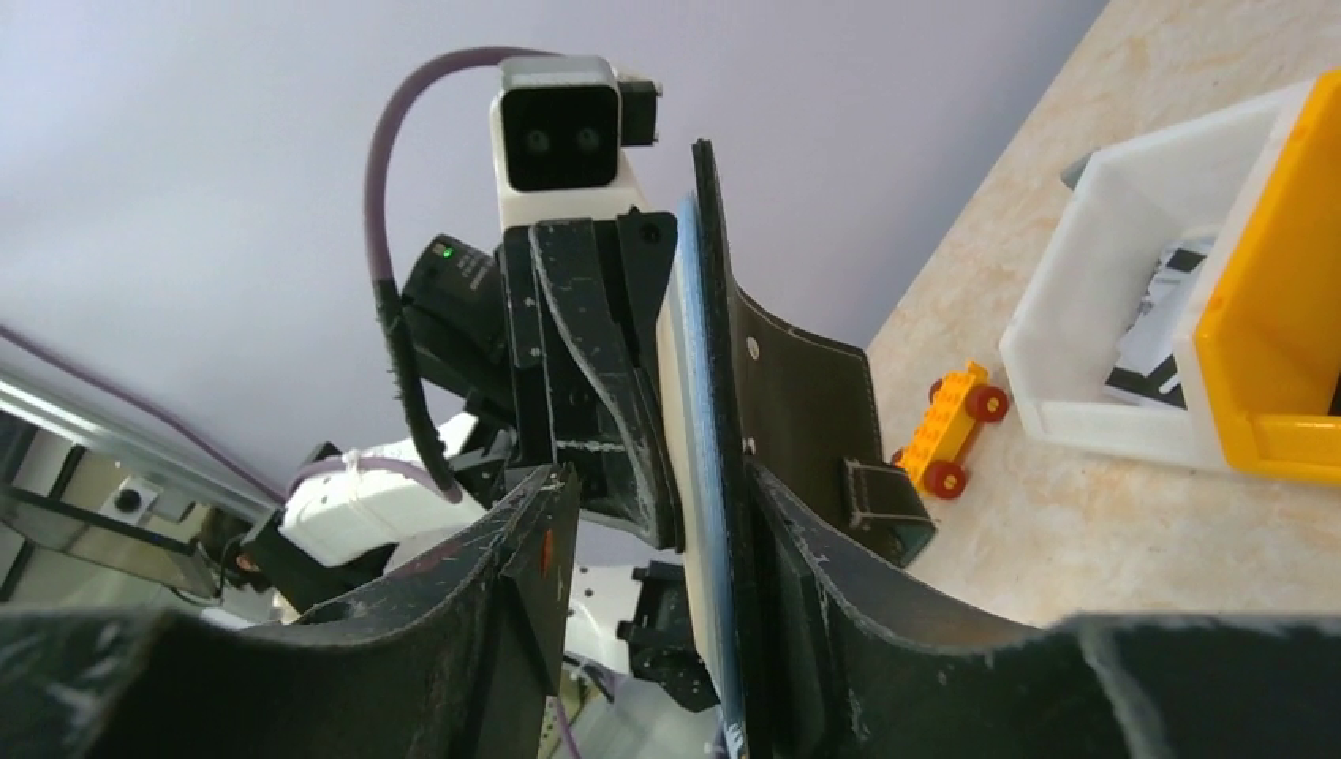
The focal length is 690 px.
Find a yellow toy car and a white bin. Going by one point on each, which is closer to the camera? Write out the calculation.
Yellow toy car: at (970, 402), depth ≈ 49.9 cm
White bin: at (1171, 185), depth ≈ 40.1 cm
Compare the depths: 40.1 < 49.9
Closer: white bin
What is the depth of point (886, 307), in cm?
78.3
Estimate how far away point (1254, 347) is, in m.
0.294
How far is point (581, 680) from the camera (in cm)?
91.2
